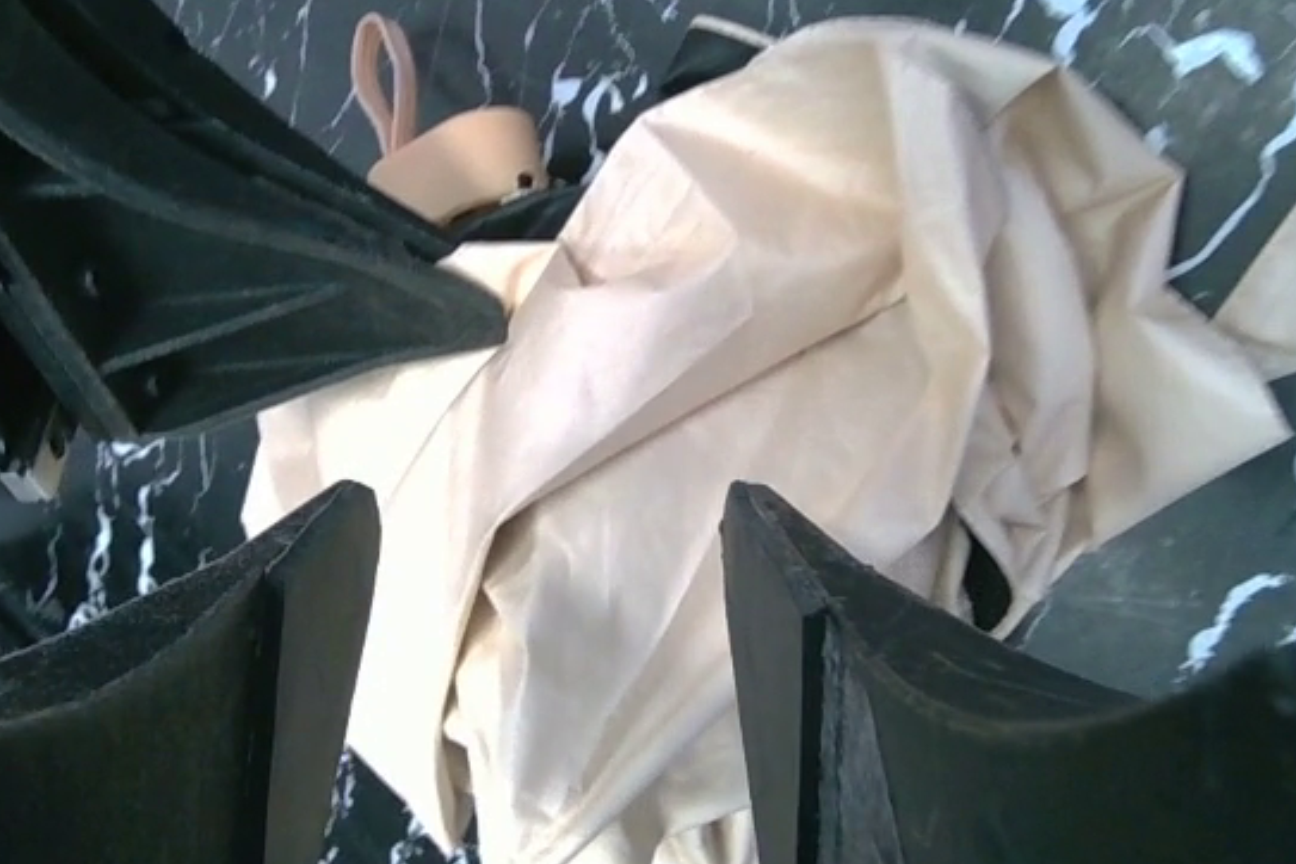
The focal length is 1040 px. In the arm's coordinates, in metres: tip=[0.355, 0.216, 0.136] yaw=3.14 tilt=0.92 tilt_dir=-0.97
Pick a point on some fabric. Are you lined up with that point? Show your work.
Fabric: at (846, 309)
Going straight down, the gripper lands at: (723, 439)
Error right in the picture ≈ 0.016 m
Error up in the picture ≈ 0.023 m
Picture right, in the arm's axes = (cos(yaw), sin(yaw)) = (cos(3.14), sin(3.14)) = (-1.000, 0.002)
Picture up, in the arm's axes = (-sin(yaw), cos(yaw)) = (-0.002, -1.000)
Move = error right × picture right + error up × picture up = 0.016 × (-1.000, 0.002) + 0.023 × (-0.002, -1.000) = (-0.016, -0.023) m
New position = tip + move = (0.355, 0.216) + (-0.016, -0.023) = (0.339, 0.193) m
Length of the move = √((-0.016)² + (-0.023)²) = 0.028 m
Lined up (within 0.02 m)? 0.028 ≥ 0.02, so no
